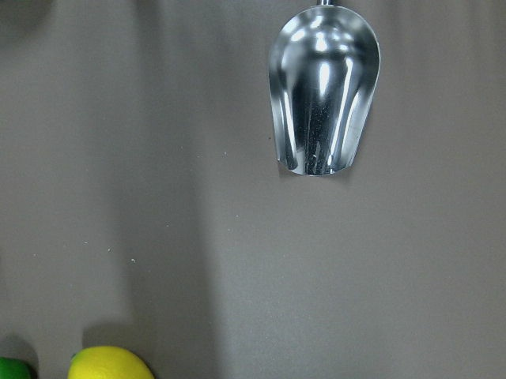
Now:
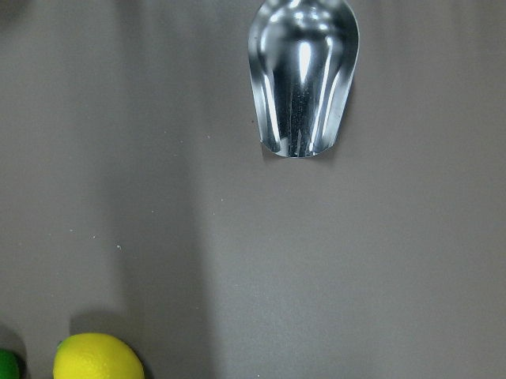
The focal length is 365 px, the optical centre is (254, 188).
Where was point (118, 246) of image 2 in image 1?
[133, 260]
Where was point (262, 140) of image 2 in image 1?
[279, 157]
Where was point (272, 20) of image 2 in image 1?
[293, 39]
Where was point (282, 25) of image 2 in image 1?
[303, 45]
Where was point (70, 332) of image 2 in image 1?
[83, 344]
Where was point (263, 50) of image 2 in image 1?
[283, 68]
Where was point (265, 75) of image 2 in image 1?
[284, 93]
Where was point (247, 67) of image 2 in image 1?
[266, 84]
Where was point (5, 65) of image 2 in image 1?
[23, 77]
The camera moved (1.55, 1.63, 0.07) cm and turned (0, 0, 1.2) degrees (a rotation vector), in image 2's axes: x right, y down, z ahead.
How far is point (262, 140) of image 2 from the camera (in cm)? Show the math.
Match in image 1: (279, 157)
Lens distortion: small
With the camera's turn undone = (279, 157) rotated by (0, 0, -1.2) degrees = (278, 156)
Shift in x = 278 - 262 = 16 px
Pixels from centre = 278 - 254 = 24 px
Depth = (focal length * move right - pixels from centre * move ahead) / shift = (365 * 1.55 - 24 * 0.07) / 16 = (565.75 - 1.68) / 16 = 564.07 / 16 = 35.3 cm
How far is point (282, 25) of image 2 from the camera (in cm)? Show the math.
Match in image 1: (303, 45)
Lens distortion: small
With the camera's turn undone = (303, 45) rotated by (0, 0, -1.2) degrees = (300, 44)
Shift in y = 44 - 25 = 19 px
Pixels from centre = 44 - 188 = -144 px
Depth = (focal length * move down - pixels from centre * move ahead) / shift = (365 * 1.63 - (-144) * 0.07) / 19 = (594.95 - (-10.08)) / 19 = 605.03 / 19 = 31.8 cm
